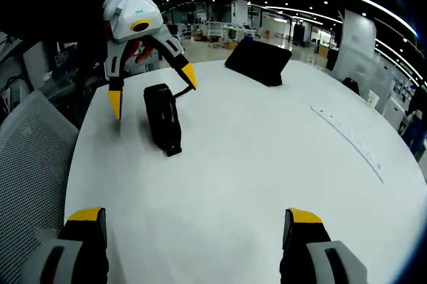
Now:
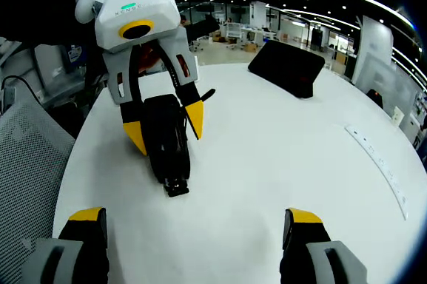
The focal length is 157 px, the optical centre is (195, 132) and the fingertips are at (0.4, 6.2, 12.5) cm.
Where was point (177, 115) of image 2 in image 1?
[168, 97]
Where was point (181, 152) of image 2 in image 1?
[175, 123]
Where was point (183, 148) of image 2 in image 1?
[176, 120]
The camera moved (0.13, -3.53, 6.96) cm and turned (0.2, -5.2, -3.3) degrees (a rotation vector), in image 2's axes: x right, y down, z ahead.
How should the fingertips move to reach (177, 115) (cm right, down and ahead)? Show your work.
In image 1: (168, 97)
Lens distortion: small
With the camera's turn undone = (168, 97) rotated by (-0.2, 5.2, 3.3) degrees = (185, 97)
Disparity in y = 97 − 115 = -18 px
Pixels from centre = 97 − 132 = -35 px
Depth = (focal length × move down − pixels from centre × move ahead) ÷ disparity = (157 × (-3.53) − (-35) × 6.96) ÷ (-18) = (-554.21 − (-243.6)) ÷ (-18) = -310.61 ÷ (-18) = 17.3 cm
Right of the camera = (x − centre x) × depth ÷ focal length = (177 − 195) × 17.3 ÷ 157 = -2.0 cm
Down from the camera = (y − centre y) × depth ÷ focal length = (115 − 132) × 17.3 ÷ 157 = -1.9 cm
From the fingertips = (right, down, depth) − fingertips = (-2.0, -1.9, 17.3) − (0.4, 6.2, 12.5) = (-2.4, -8.1, 4.8) cm
Would the fingertips close on that exact spot? no
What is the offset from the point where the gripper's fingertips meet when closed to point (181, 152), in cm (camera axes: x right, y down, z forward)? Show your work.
In image 1: (175, 123)
Lens distortion: small
With the camera's turn undone = (175, 123) rotated by (-0.2, 5.2, 3.3) degrees = (190, 123)
Disparity in y = 123 − 152 = -29 px
Pixels from centre = 123 − 132 = -9 px
Depth = (focal length × move down − pixels from centre × move ahead) ÷ disparity = (157 × (-3.53) − (-9) × 6.96) ÷ (-29) = (-554.21 − (-62.64)) ÷ (-29) = -491.57 ÷ (-29) = 17.0 cm
Right of the camera = (x − centre x) × depth ÷ focal length = (181 − 195) × 17.0 ÷ 157 = -1.5 cm
Down from the camera = (y − centre y) × depth ÷ focal length = (152 − 132) × 17.0 ÷ 157 = 2.2 cm
From the fingertips = (right, down, depth) − fingertips = (-1.5, 2.2, 17.0) − (0.4, 6.2, 12.5) = (-1.9, -4.0, 4.5) cm
Would the fingertips close on that exact spot? no
